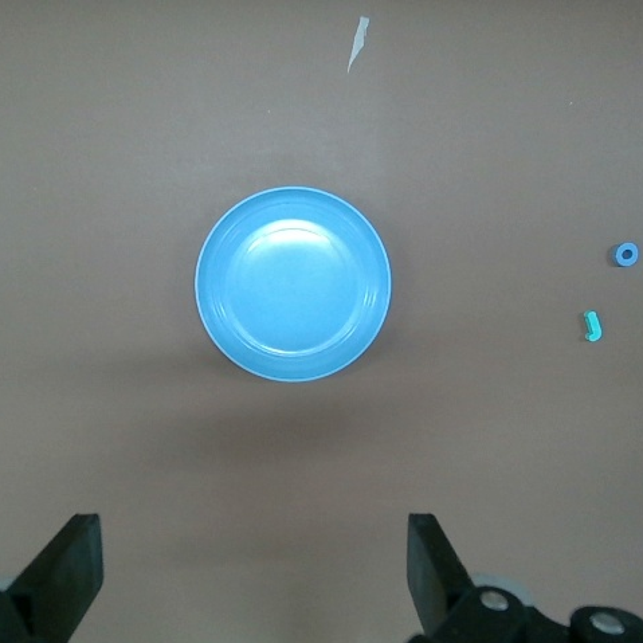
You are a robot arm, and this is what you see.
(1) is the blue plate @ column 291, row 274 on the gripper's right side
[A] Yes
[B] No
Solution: A
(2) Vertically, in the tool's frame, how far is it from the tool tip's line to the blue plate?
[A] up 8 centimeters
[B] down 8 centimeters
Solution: A
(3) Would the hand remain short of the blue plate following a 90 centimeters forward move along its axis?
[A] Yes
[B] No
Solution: B
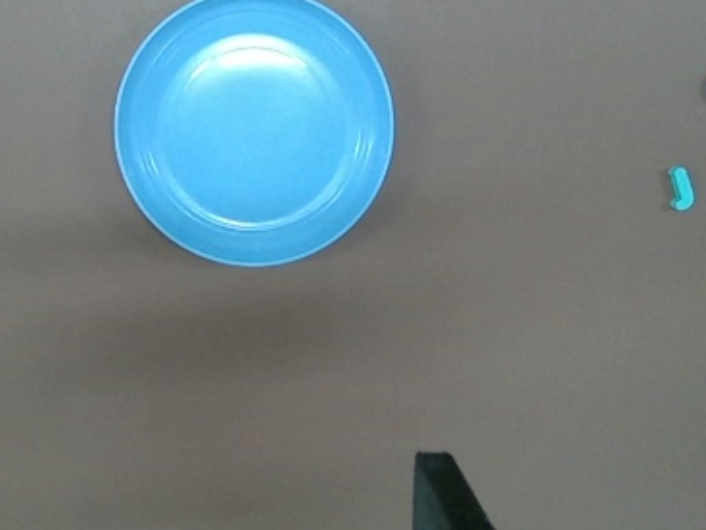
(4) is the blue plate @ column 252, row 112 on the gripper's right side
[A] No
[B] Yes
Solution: B
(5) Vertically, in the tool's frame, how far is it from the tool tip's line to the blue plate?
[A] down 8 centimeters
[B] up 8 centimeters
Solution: B
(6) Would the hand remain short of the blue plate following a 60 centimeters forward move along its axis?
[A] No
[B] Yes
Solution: A
